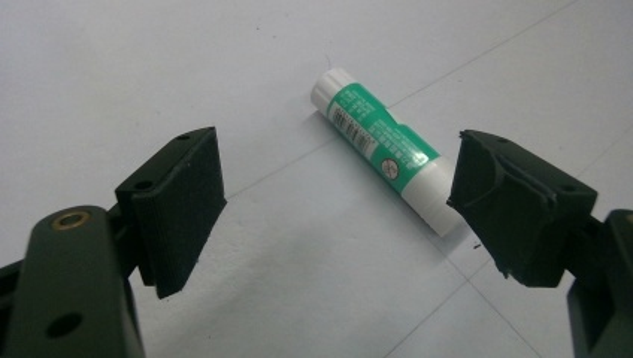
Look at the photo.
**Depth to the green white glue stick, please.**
5.5 inches

